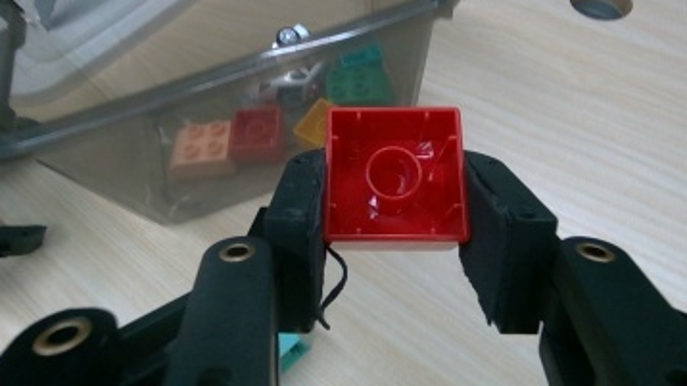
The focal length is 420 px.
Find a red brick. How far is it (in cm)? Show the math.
Position in the image: (392, 177)
Edges: (397, 108), (397, 239)
Apparent size = 239 - 108 = 131 px
Physical size ≈ 3.1 cm
Distance from the camera = focal length * physical size / apparent size = 420 * 3.1 / 131 = 9.9 cm
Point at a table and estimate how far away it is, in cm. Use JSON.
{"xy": [622, 146], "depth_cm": 27.9}
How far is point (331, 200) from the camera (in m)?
0.096
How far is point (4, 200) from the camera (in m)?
0.304
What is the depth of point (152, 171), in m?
0.215
